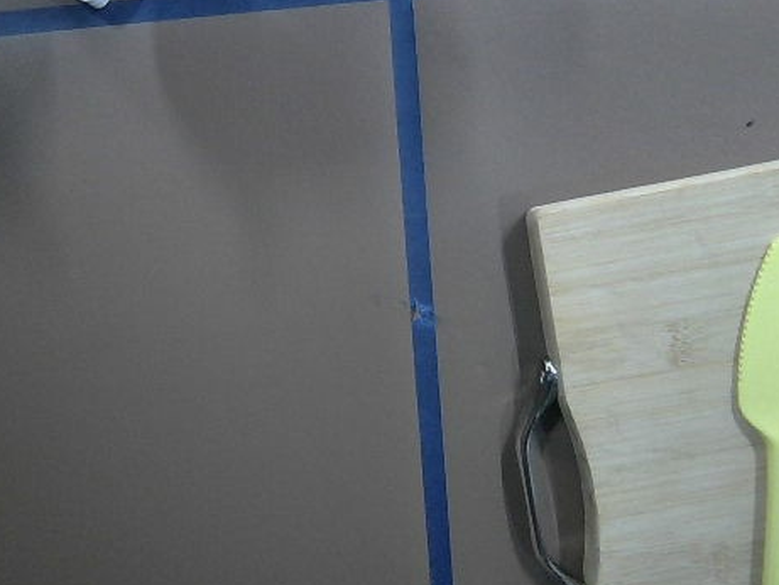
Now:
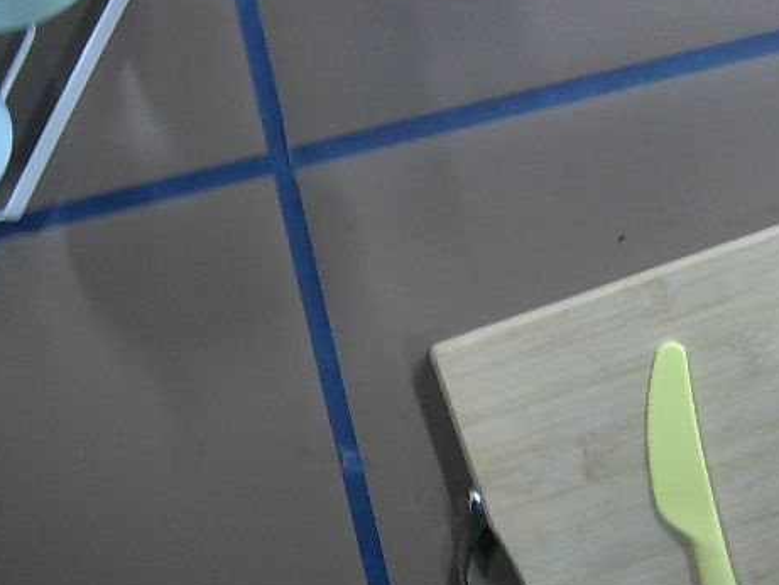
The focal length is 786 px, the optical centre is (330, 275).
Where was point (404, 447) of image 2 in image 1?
[482, 309]
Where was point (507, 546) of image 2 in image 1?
[576, 422]
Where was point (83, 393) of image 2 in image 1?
[153, 205]
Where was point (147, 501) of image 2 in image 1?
[207, 327]
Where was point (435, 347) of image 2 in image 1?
[534, 209]
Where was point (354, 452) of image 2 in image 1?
[428, 306]
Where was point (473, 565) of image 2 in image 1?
[533, 437]
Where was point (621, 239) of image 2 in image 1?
[749, 123]
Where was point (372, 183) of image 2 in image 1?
[495, 23]
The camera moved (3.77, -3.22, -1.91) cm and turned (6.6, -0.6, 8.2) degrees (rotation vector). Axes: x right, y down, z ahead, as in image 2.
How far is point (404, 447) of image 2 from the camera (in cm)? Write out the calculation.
Match in image 1: (482, 309)
Lens distortion: small
Without the rotation = (482, 309) rotated by (-6.6, 0.6, -8.2) degrees = (502, 377)
Shift in x = 502 - 404 = 98 px
Pixels from centre = 502 - 330 = 172 px
Depth = (focal length * move right - pixels from centre * move ahead) / shift = (786 * 3.77 - 172 * (-1.91)) / 98 = (2963.22 - (-328.52)) / 98 = 3291.74 / 98 = 33.6 cm
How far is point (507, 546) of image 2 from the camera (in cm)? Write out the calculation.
Match in image 1: (576, 422)
Lens distortion: small
Without the rotation = (576, 422) rotated by (-6.6, 0.6, -8.2) degrees = (617, 480)
Shift in x = 617 - 507 = 110 px
Pixels from centre = 617 - 330 = 287 px
Depth = (focal length * move right - pixels from centre * move ahead) / shift = (786 * 3.77 - 287 * (-1.91)) / 110 = (2963.22 - (-548.17)) / 110 = 3511.39 / 110 = 31.9 cm
